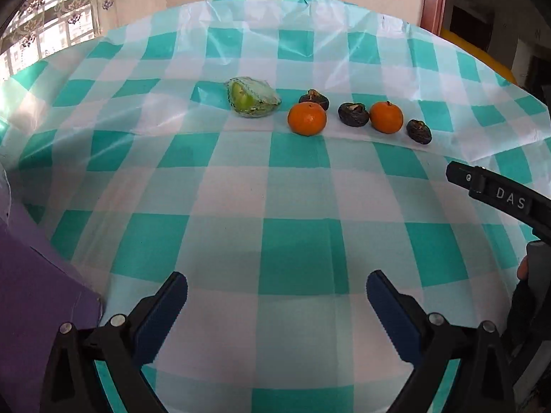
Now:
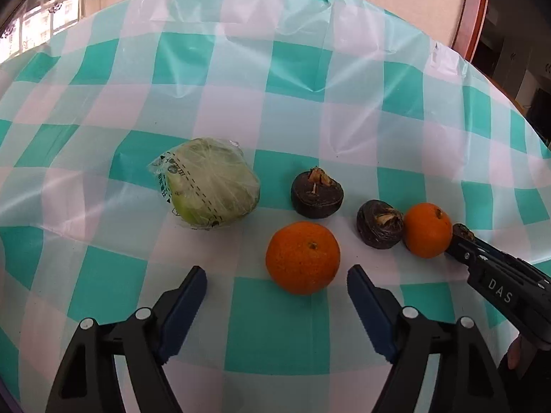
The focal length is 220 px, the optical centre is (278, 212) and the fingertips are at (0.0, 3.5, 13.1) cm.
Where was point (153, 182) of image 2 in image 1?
[217, 103]
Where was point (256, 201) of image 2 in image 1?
[279, 102]
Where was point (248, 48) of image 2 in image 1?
[264, 35]
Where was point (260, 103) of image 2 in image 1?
[275, 65]
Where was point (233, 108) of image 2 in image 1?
[259, 69]
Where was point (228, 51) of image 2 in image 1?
[252, 37]
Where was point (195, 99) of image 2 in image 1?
[235, 65]
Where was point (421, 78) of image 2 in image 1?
[375, 39]
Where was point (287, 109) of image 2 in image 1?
[292, 67]
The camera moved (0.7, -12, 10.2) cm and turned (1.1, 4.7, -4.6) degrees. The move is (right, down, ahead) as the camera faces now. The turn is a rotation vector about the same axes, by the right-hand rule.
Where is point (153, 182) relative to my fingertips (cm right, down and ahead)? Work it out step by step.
In image 1: (217, 103)
Lens distortion: too large to triangulate
Estimated depth ≈ 14.7 cm
Right of the camera ≈ -9.5 cm
Down from the camera ≈ -2.3 cm
Offset = (right, down, depth) − fingertips = (-9.5, -2.3, 14.7) − (0.0, 3.5, 13.1) = (-9.5, -5.8, 1.6) cm
Between the fingers? no
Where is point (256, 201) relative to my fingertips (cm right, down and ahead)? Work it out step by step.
In image 1: (279, 102)
Lens distortion: too large to triangulate
Estimated depth ≈ 14.3 cm
Right of the camera = (x − centre x) × depth ÷ focal length = (256 − 278) × 14.3 ÷ 220 = -1.4 cm
Down from the camera = (y − centre y) × depth ÷ focal length = (201 − 212) × 14.3 ÷ 220 = -0.7 cm
Offset = (right, down, depth) − fingertips = (-1.4, -0.7, 14.3) − (0.0, 3.5, 13.1) = (-1.4, -4.2, 1.2) cm
Between the fingers? no
